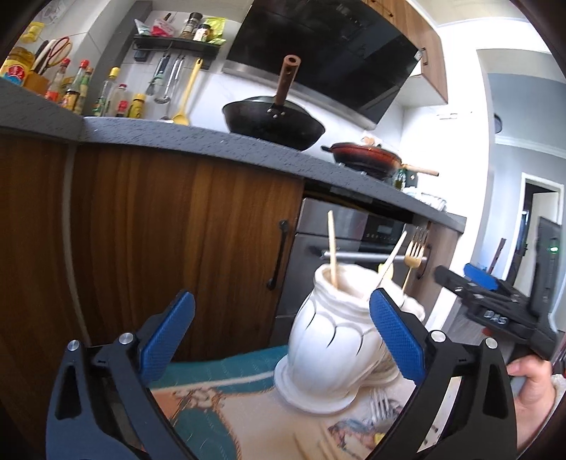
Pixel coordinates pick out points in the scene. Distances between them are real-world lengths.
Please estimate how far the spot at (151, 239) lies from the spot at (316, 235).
347 mm
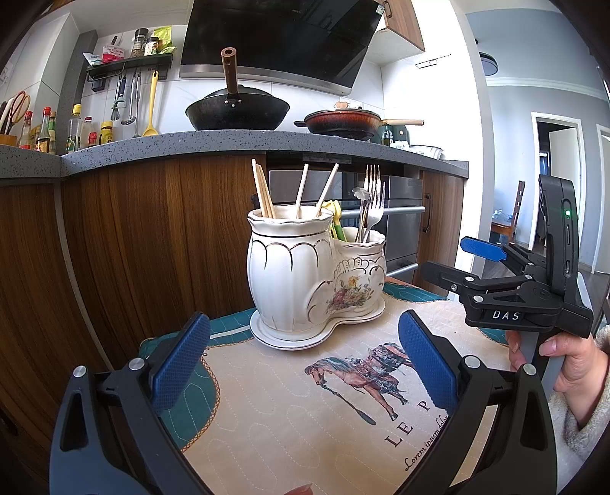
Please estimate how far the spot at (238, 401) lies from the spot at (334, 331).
150 mm
